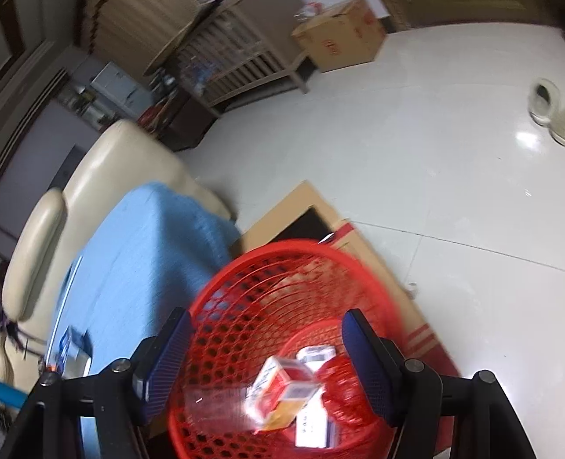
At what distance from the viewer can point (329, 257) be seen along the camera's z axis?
0.21 metres

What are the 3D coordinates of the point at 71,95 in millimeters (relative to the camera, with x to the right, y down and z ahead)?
(-3593, -2388, 3178)

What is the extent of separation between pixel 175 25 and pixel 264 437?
335.3 centimetres

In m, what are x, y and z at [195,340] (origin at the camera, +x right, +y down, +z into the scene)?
(-0.095, 0.123, 0.271)

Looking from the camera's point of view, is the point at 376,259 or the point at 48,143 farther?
the point at 48,143

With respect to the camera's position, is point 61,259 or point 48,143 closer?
point 61,259

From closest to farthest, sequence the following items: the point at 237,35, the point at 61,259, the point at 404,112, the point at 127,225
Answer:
the point at 127,225 → the point at 61,259 → the point at 404,112 → the point at 237,35

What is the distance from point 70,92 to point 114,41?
1.38 metres

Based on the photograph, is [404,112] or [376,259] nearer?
[376,259]

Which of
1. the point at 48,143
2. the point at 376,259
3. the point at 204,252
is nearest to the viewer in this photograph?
the point at 376,259

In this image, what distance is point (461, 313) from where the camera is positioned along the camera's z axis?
0.56m

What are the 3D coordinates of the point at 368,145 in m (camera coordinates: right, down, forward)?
(0.376, -0.364, 1.094)

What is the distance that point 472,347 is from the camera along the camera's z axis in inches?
19.37

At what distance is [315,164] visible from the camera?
1250 mm

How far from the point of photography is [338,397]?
21.9 centimetres

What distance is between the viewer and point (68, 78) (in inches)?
119.56

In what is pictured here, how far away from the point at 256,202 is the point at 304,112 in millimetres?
686

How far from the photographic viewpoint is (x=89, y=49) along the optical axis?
295.2 centimetres

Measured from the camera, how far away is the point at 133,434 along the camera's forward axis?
4.4 centimetres

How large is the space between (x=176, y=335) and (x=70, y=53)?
5582 mm

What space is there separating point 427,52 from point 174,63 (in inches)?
78.76

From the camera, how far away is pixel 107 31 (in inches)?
95.89

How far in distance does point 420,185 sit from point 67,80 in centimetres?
531.4
